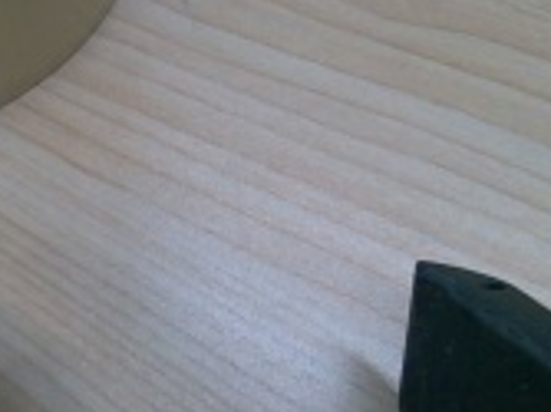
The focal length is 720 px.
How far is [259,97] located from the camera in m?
0.141

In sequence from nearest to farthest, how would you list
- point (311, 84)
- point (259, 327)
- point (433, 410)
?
point (433, 410) → point (259, 327) → point (311, 84)

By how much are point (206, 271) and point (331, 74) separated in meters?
0.052

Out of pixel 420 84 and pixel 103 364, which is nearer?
pixel 103 364

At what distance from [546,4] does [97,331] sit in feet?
0.392

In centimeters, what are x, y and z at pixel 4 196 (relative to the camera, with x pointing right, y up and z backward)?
(-4.6, 0.2, -11.8)

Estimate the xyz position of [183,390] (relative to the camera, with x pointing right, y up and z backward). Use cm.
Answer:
(-1.4, -2.7, -10.5)

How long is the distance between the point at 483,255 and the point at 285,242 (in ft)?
0.108

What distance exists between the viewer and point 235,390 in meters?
0.106

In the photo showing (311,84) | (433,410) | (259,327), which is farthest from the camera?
(311,84)

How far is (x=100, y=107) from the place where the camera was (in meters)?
0.133

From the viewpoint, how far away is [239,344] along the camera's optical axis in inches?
4.36

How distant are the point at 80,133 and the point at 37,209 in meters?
0.018

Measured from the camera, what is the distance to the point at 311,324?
115mm

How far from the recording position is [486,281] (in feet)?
0.296

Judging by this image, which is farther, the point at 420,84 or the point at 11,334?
the point at 420,84

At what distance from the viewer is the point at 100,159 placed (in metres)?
0.126

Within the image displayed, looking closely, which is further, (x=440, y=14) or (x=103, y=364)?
(x=440, y=14)

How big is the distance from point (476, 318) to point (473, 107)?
0.248 ft

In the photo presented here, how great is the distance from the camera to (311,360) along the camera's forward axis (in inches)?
4.39

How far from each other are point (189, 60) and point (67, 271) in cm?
5.2

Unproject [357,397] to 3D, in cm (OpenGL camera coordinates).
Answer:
(1.2, -2.9, -11.0)

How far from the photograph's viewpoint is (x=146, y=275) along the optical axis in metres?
0.114
